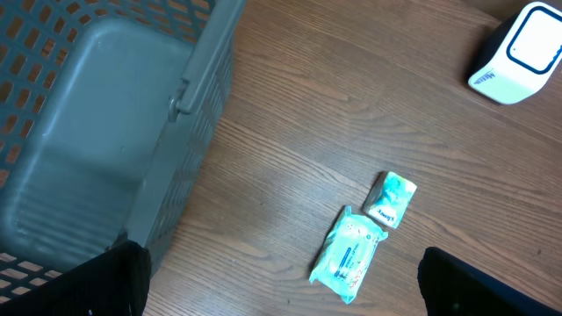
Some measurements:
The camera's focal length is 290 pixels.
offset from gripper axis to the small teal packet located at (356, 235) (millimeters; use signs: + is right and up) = +110, -220
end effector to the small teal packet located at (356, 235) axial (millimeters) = 263
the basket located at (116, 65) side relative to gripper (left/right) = left
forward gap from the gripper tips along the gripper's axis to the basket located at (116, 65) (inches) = 15
